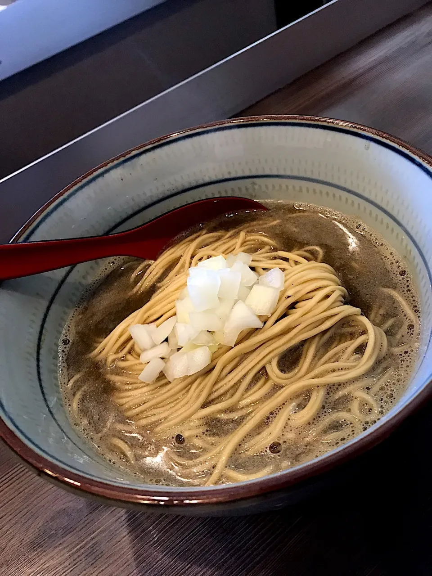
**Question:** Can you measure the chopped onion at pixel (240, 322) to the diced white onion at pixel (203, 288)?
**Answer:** About 0.019m.

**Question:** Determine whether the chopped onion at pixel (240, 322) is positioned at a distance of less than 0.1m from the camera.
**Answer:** Nope.

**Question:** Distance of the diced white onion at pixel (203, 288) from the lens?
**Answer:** About 0.257m.

